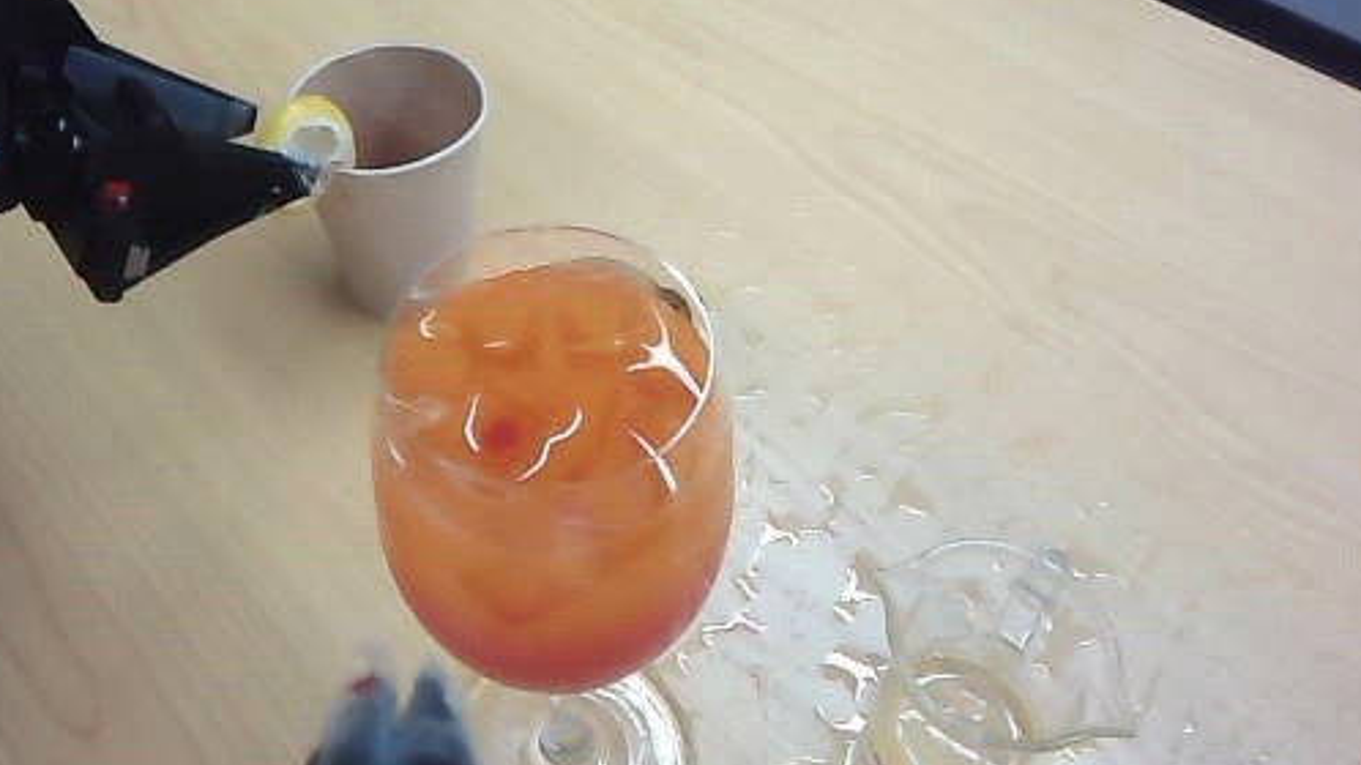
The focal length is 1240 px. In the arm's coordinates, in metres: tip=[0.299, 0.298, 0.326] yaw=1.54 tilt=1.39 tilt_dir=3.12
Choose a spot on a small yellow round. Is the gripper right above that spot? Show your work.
Small yellow round: at (310, 132)
Where the gripper would land: below the picture
Gap right in the picture ≈ -0.074 m
Gap up in the picture ≈ 0.290 m
Picture right, in the arm's axes = (cos(yaw), sin(yaw)) = (cos(1.54), sin(1.54)) = (0.031, 1.000)
Picture up, in the arm's axes = (-sin(yaw), cos(yaw)) = (-1.000, 0.031)
Move = gap right × picture right + gap up × picture up = -0.074 × (0.031, 1.000) + 0.290 × (-1.000, 0.031) = (-0.292, -0.065) m
Goal = tip + move = (0.299, 0.298) + (-0.292, -0.065) = (0.007, 0.233) m
Length of the move = √((-0.292)² + (-0.065)²) = 0.299 m
Lined up (within 0.02 m)? 0.299 ≥ 0.02, so no
